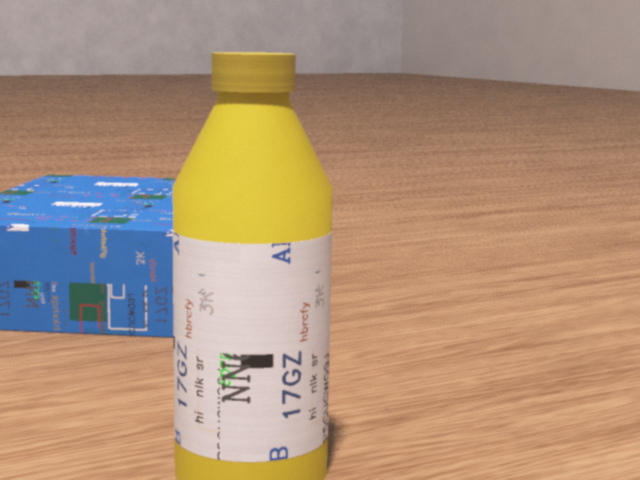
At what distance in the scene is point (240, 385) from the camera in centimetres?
38.7

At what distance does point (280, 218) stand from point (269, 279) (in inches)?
0.85

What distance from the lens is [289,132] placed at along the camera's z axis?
38.7 centimetres

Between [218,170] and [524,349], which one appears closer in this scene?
[218,170]

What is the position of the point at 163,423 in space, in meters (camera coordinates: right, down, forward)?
(-0.067, 0.078, 0.471)

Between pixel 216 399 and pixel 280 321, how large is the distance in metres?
0.04

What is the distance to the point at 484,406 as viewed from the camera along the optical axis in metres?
0.50

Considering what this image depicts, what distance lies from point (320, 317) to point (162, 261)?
212 millimetres

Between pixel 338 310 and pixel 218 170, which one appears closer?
pixel 218 170

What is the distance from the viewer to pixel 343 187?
1.18 metres

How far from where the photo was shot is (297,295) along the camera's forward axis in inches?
15.21

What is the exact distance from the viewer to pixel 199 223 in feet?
1.25

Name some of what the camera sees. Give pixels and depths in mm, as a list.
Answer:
- box [87, 256]: 595 mm

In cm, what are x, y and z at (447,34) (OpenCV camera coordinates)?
(46.4, -74.8, 401.4)

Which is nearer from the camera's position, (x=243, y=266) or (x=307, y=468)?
(x=243, y=266)

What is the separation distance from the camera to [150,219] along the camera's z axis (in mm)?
618

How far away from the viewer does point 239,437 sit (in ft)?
1.28

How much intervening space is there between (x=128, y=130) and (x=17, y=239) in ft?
3.91
